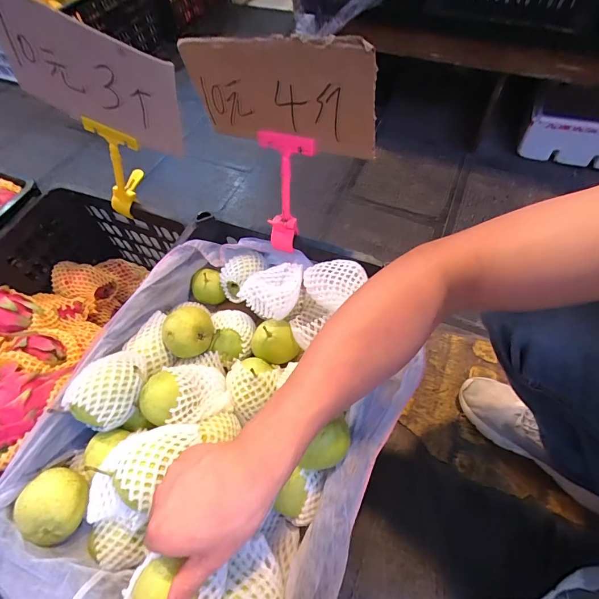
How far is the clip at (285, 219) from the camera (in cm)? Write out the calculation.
Edge pixels: (275, 131), (291, 252)
Actual size ≈ 17.4 cm
Apparent size = √((291 − 275)² + (252 − 131)²) = 122 px
Focal length ≈ 340 px
Distance from the camera = focal length × actual size / apparent size = 340 × 17.4 / 122 = 48.5 cm
